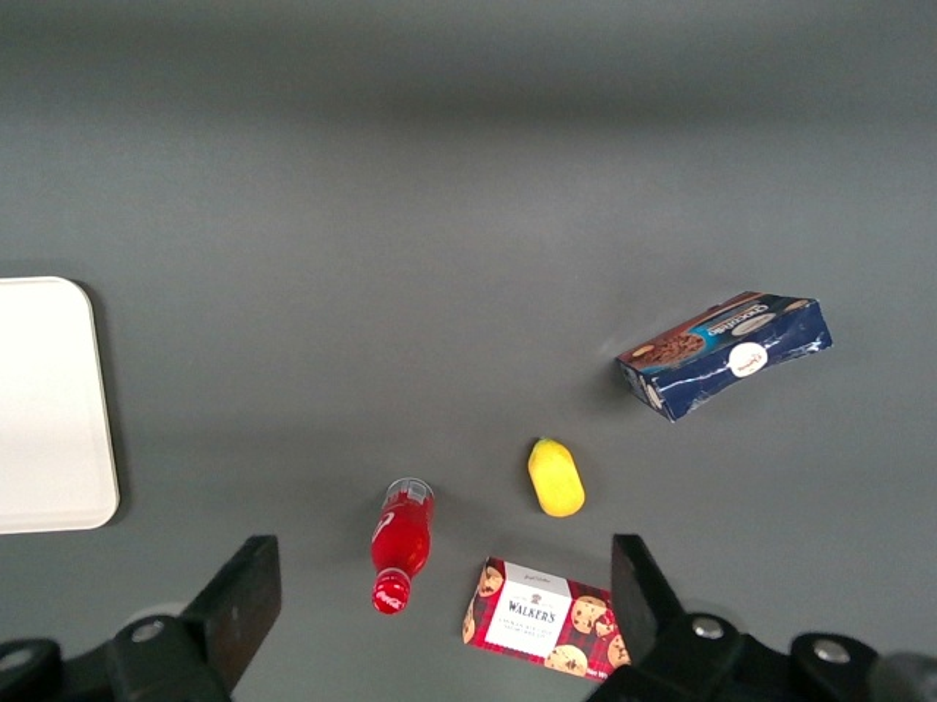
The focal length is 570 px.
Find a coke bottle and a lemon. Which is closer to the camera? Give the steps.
Coke bottle: at (401, 534), depth ≈ 48.9 cm
Lemon: at (551, 467), depth ≈ 56.9 cm
Comparison: 48.9 < 56.9
Closer to the camera: coke bottle
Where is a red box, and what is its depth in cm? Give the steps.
Pixel: (538, 617)
Endpoints: (539, 664), (564, 580)
Apparent size = √((564 - 539)² + (664 - 580)²) = 88 px
True size ≈ 9.2 cm
Distance = focal length × true size / apparent size = 570 × 9.2 / 88 = 59.6 cm
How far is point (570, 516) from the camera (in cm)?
62.4
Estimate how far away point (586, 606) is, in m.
0.599
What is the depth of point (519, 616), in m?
0.597
